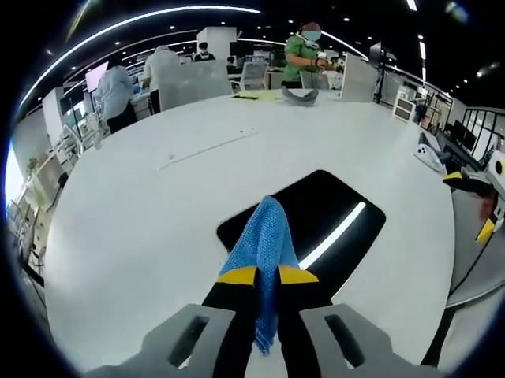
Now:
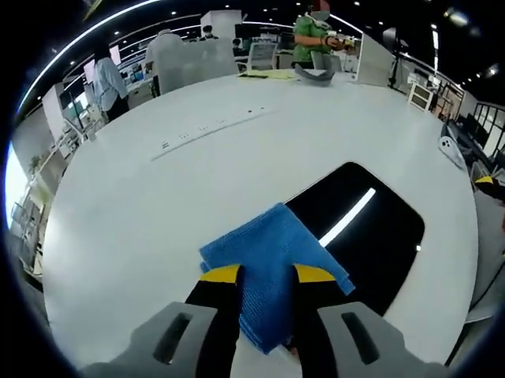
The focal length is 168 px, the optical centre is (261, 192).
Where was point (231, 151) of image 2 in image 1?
[225, 165]
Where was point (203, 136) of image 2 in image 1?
[201, 152]
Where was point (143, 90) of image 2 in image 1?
[141, 104]
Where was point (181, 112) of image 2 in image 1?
[180, 129]
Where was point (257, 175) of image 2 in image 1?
[245, 183]
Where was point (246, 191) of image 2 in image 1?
[236, 195]
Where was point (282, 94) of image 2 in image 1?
[269, 115]
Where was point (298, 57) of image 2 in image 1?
[288, 76]
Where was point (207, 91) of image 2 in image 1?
[203, 111]
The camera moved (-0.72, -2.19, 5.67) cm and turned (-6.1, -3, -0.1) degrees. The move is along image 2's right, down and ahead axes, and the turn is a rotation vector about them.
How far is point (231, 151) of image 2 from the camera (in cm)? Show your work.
Same point in image 1: (225, 165)
Lens distortion: small
With the camera's turn undone = (225, 165) rotated by (6.1, 3, 0.1) degrees = (233, 147)
Disparity in y = 147 - 151 = -4 px, too small to triangulate
Depth by eye ≈ 25.2 cm
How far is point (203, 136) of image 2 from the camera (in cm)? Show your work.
Same point in image 1: (201, 152)
Lens distortion: too large to triangulate
Depth by eye ≈ 28.9 cm
